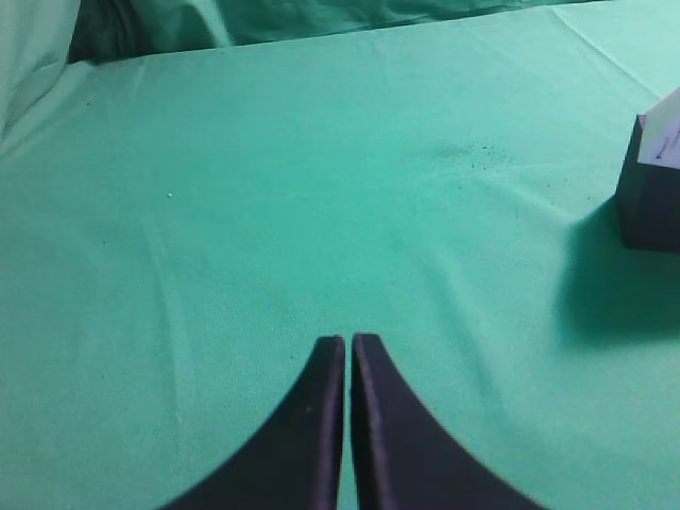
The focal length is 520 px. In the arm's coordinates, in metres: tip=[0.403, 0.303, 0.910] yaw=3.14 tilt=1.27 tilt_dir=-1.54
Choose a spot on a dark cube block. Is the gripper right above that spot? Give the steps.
Dark cube block: pixel (648, 207)
Where the gripper would land: below the picture
Error right in the picture ~ 0.168 m
Error up in the picture ~ 0.176 m
Picture right, in the arm's axes = (cos(yaw), sin(yaw)) = (cos(3.14), sin(3.14)) = (-1.000, 0.002)
Picture up, in the arm's axes = (-sin(yaw), cos(yaw)) = (-0.002, -1.000)
Move = error right * picture right + error up * picture up = 0.168 * (-1.000, 0.002) + 0.176 * (-0.002, -1.000) = (-0.168, -0.176) m
New position = tip + move = (0.403, 0.303) + (-0.168, -0.176) = (0.235, 0.127) m
Distance to move = sqrt((-0.168)**2 + (-0.176)**2) = 0.243 m
Lined up (within 0.02 m)? 0.243 >= 0.02, so no
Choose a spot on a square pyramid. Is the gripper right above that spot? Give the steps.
Square pyramid: pixel (666, 133)
Where the gripper would land: below the picture
Error right in the picture ~ 0.178 m
Error up in the picture ~ 0.198 m
Picture right, in the arm's axes = (cos(yaw), sin(yaw)) = (cos(3.14), sin(3.14)) = (-1.000, 0.002)
Picture up, in the arm's axes = (-sin(yaw), cos(yaw)) = (-0.002, -1.000)
Move = error right * picture right + error up * picture up = 0.178 * (-1.000, 0.002) + 0.198 * (-0.002, -1.000) = (-0.178, -0.198) m
New position = tip + move = (0.403, 0.303) + (-0.178, -0.198) = (0.225, 0.105) m
Distance to move = sqrt((-0.178)**2 + (-0.198)**2) = 0.266 m
Lined up (within 0.02 m)? 0.266 >= 0.02, so no
